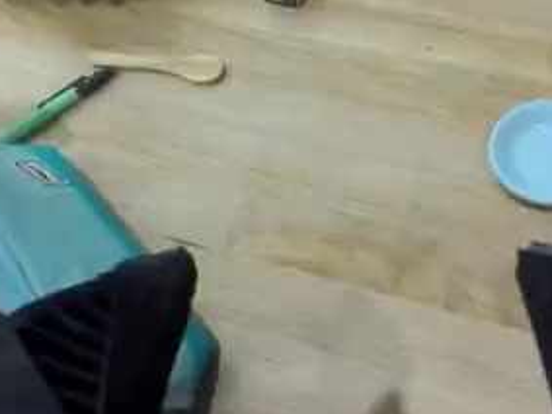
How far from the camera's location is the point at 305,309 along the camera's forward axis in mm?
462

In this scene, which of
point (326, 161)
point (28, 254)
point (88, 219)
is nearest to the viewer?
point (28, 254)

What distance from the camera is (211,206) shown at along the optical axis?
20.00 inches

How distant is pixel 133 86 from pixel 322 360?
26.3 centimetres

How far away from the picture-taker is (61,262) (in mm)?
421

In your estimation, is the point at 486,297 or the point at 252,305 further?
the point at 252,305

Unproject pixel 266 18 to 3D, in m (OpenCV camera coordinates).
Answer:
(-0.007, -0.149, 0.568)

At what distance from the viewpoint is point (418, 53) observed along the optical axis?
52.6 cm

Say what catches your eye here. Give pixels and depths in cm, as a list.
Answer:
- green pen (39, 110): 56.2 cm
- bag (53, 243): 43.1 cm

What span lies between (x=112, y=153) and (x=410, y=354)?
266 mm

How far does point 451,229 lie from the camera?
463 mm

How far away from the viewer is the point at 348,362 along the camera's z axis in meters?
0.442

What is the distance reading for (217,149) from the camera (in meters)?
0.527

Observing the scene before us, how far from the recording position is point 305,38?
553 mm

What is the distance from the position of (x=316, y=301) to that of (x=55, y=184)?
0.187 meters

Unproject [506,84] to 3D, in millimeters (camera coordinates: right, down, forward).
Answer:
(165, -88, 499)

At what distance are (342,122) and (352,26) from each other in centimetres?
8.6
